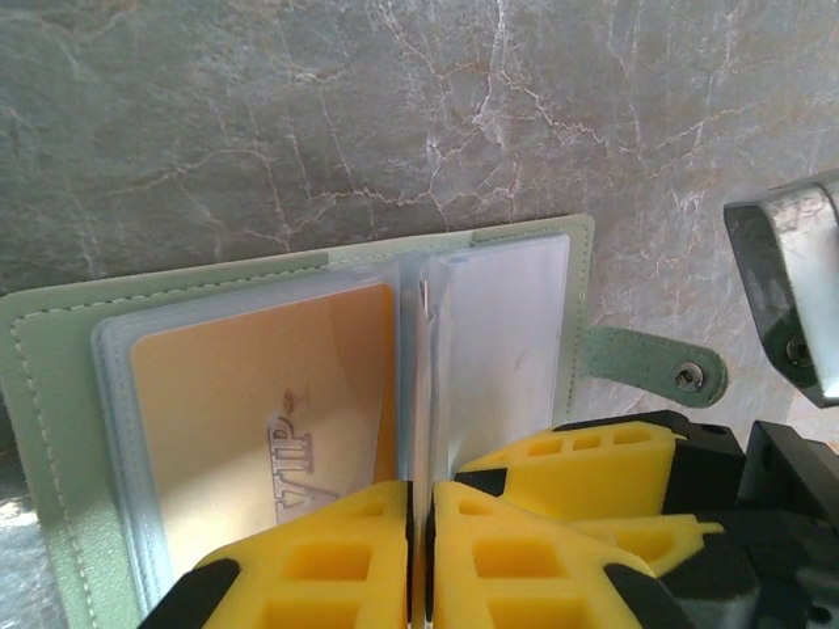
Question: What lateral offset do the fingertips have to make up to be aligned with the sage-green card holder seen at [53, 395]? No need to be exact. Tell me briefly.
Answer: Approximately 6 cm left.

Question: Do I correct left or right to get aligned with the orange VIP card seen at [264, 419]? Tell me briefly.
Answer: From what I can see, left.

Question: How far ahead, along the approach direction, is the orange VIP card seen at [264, 419] from the gripper fingers? No need to be exact. Tell me briefly.
Answer: Around 2 cm to go.

